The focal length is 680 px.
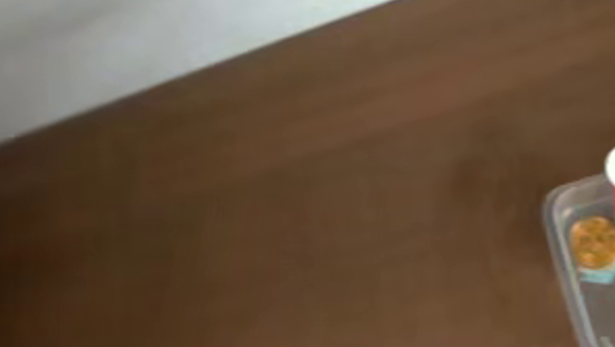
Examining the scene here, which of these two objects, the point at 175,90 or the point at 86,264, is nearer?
the point at 86,264

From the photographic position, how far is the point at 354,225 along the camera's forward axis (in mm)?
630

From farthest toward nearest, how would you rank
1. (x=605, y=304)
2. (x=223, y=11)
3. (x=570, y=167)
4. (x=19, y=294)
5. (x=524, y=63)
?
(x=19, y=294), (x=223, y=11), (x=524, y=63), (x=570, y=167), (x=605, y=304)

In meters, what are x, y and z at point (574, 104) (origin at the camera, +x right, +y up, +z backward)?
(0.243, 0.063, -0.587)

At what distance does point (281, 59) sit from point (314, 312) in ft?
0.942

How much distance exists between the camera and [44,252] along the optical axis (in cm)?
77.0

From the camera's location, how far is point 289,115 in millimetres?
712

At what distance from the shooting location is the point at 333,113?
0.691 metres

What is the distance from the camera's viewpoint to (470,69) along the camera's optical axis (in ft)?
2.121

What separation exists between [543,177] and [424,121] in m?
0.130

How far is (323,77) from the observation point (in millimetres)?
715

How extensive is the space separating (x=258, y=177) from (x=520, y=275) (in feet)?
0.928

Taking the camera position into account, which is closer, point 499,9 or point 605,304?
point 605,304

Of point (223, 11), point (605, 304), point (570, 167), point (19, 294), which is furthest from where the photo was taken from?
point (19, 294)

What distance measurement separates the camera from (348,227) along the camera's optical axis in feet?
2.074

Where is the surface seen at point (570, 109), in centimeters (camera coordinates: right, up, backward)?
(23.9, 5.9, -58.7)

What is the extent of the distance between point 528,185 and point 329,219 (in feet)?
0.620

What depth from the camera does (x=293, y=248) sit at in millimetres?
646

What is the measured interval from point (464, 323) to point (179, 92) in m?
0.419

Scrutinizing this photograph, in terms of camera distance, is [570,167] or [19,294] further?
[19,294]

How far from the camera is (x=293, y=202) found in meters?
0.667

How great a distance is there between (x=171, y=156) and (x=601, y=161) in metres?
0.443

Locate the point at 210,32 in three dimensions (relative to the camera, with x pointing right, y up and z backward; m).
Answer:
(-0.099, 0.149, -0.739)
